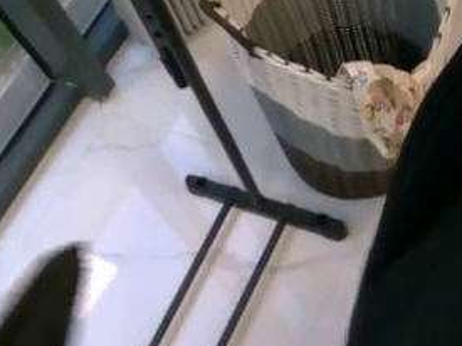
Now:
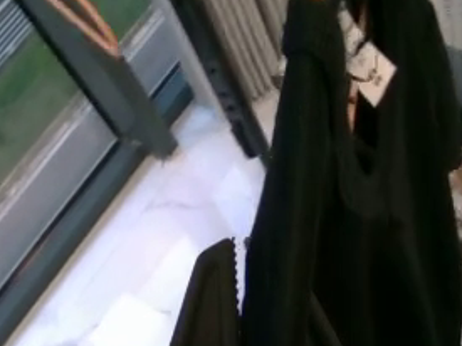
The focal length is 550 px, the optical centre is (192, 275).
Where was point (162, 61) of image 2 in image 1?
out of view
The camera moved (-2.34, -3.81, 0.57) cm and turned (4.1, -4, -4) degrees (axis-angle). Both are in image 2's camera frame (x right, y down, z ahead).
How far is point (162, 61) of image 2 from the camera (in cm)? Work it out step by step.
Match in image 1: out of view, so can't triangulate
Estimated depth ≈ 165.2 cm
